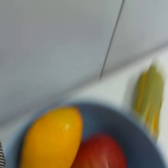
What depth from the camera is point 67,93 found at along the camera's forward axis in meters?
0.422

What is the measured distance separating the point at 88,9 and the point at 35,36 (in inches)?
3.12

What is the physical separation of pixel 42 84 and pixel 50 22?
0.392ft

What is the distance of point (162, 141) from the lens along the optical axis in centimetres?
38.5

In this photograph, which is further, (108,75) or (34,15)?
(108,75)

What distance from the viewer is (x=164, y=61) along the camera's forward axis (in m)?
0.507

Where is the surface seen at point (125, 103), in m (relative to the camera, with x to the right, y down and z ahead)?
(0.083, 0.038, 0.428)

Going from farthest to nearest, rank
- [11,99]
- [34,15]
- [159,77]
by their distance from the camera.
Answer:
[159,77] > [11,99] > [34,15]

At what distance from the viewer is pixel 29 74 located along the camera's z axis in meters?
0.310

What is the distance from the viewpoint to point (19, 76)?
0.981 ft

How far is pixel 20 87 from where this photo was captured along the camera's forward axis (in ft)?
1.046

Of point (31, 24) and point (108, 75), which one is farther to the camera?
point (108, 75)

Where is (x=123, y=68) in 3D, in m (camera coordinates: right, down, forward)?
(0.091, -0.035, 0.487)

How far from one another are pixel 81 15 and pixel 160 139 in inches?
10.25

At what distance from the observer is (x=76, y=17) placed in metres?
0.280

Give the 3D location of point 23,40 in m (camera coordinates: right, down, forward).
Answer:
(-0.073, -0.052, 0.254)

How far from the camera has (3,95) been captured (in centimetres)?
30.8

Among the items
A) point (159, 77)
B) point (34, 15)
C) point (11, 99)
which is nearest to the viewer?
point (34, 15)

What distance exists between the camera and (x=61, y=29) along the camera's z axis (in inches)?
11.02

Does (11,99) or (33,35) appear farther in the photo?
(11,99)

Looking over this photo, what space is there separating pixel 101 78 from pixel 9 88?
21.3 centimetres

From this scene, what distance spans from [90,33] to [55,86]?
116 millimetres

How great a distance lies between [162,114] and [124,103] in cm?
7.5
